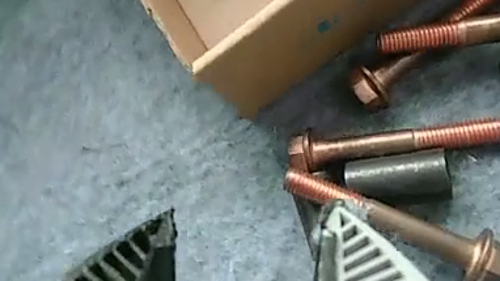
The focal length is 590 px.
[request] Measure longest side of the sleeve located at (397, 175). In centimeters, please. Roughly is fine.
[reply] 3 cm
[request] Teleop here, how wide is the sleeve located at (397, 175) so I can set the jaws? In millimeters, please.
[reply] 15 mm
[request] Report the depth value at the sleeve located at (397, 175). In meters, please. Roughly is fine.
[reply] 0.20 m
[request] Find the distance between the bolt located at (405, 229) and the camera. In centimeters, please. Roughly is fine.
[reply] 20 cm
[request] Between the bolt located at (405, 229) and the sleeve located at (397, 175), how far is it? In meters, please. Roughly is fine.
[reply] 0.02 m
